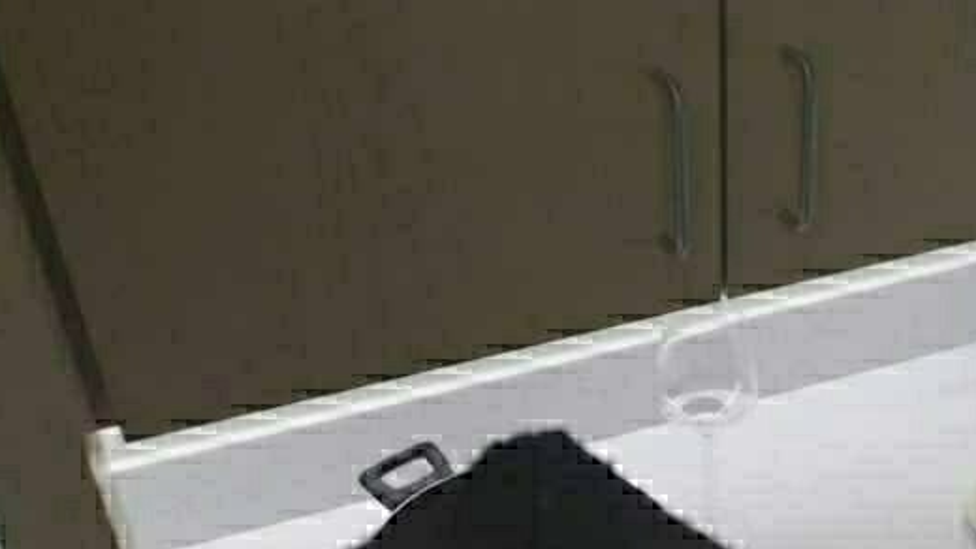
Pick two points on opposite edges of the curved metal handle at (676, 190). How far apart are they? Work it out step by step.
Physical span: about 10.5 cm
Edges: (668, 72), (682, 258)
Apparent span = sqrt((682 - 668)^2 + (258 - 72)^2) = 187 px
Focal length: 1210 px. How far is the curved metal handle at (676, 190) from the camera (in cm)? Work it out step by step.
Depth = focal length * physical span / apparent span = 1210 * 10.5 / 187 = 67.9 cm
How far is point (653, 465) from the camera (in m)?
1.086
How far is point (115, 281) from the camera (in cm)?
59.7
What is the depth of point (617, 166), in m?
0.656
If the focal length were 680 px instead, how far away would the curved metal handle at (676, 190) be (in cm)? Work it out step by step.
Depth = focal length * physical span / apparent span = 680 * 10.5 / 187 = 38.2 cm
